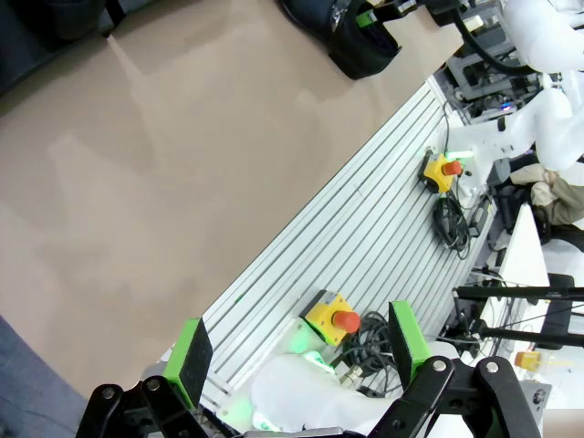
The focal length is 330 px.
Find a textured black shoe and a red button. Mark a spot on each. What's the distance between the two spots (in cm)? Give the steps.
Textured black shoe: pixel (361, 50), depth ~ 46.9 cm
Red button: pixel (348, 321), depth ~ 55.8 cm
Gap in the image plane ~ 44.6 cm
Depth gap = 55.8 - 46.9 = 8.9 cm
Total distance = sqrt(gap in the image plane**2 + depth gap**2) = sqrt(44.6**2 + 8.9**2) = 45.5 cm
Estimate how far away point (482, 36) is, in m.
2.12
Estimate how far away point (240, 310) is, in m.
0.56
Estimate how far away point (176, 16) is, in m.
0.37
